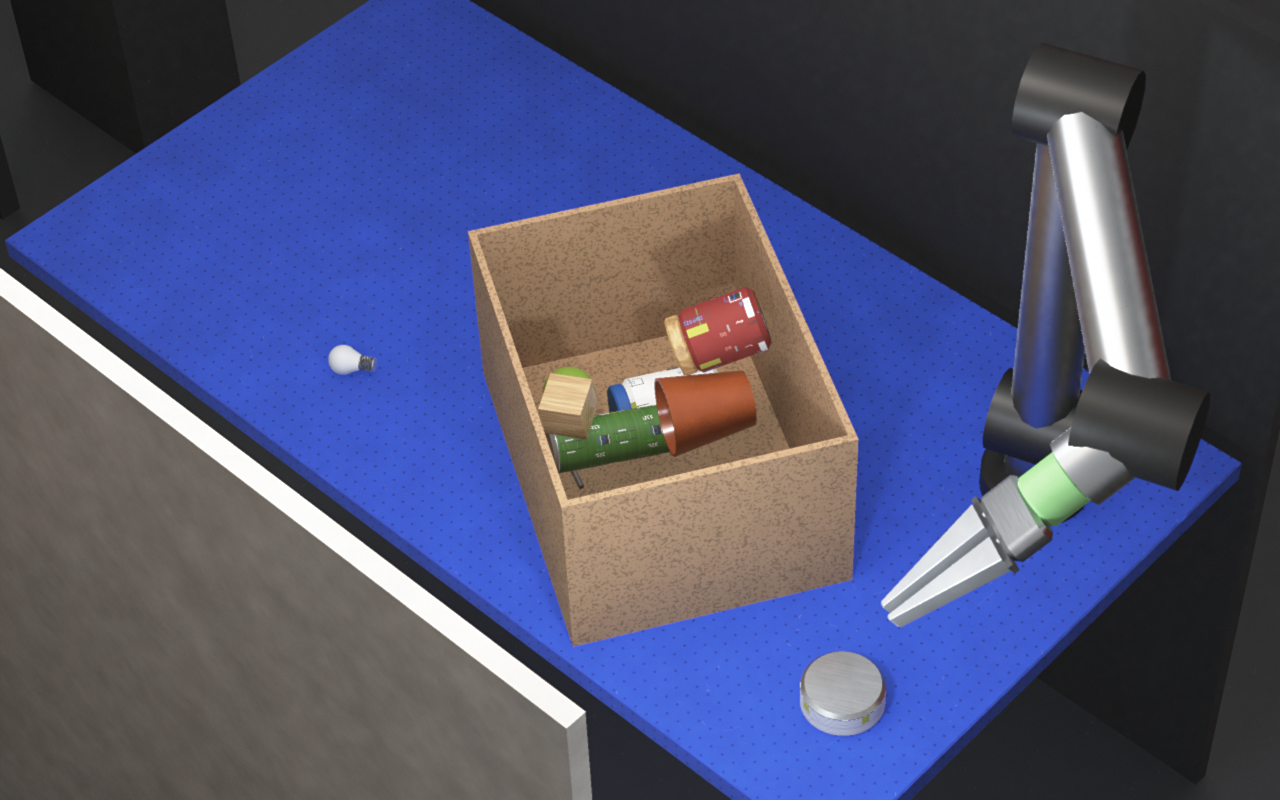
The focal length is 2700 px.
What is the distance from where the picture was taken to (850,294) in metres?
3.083

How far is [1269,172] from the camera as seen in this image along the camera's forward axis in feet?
8.732

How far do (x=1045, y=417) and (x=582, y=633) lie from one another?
0.520m

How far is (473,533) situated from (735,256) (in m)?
0.428

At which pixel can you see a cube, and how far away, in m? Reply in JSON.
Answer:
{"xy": [568, 406], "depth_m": 2.769}

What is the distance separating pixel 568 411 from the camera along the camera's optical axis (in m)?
2.765

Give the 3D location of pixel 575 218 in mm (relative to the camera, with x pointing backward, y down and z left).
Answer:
(-2874, -193, 69)

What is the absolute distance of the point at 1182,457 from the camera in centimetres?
228.1

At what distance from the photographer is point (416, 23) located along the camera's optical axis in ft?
11.266

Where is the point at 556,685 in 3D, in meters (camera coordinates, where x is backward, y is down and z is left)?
(-3.507, 0.371, 0.109)

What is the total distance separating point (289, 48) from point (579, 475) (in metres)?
1.697

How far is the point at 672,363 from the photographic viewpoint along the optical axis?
301.5 cm

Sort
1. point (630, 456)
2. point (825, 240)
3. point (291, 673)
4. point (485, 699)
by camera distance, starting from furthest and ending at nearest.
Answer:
1. point (825, 240)
2. point (630, 456)
3. point (291, 673)
4. point (485, 699)

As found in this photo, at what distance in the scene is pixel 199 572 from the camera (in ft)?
7.734

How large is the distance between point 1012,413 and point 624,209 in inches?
18.44

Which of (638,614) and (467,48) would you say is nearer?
(638,614)

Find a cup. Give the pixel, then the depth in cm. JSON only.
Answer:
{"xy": [703, 408], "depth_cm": 275.7}

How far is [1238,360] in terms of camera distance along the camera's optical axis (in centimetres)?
285.5
